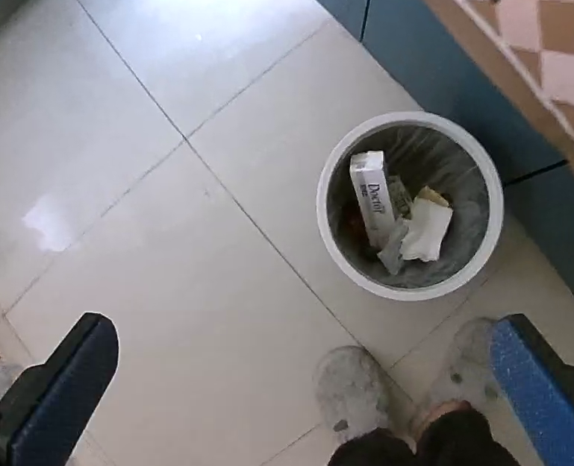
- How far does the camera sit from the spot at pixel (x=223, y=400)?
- About 80.8 centimetres.
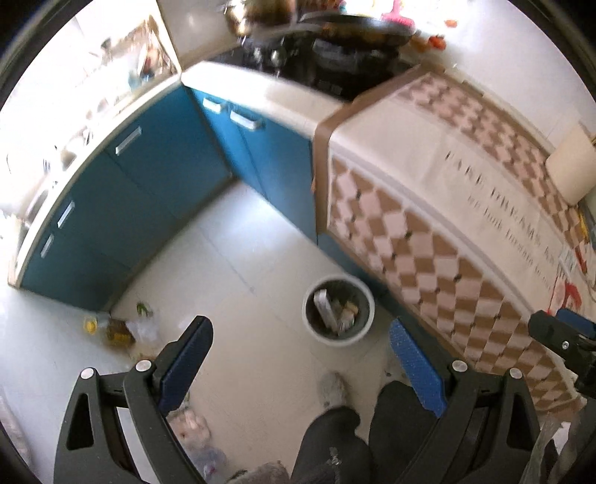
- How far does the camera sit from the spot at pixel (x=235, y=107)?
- About 53.1 centimetres.
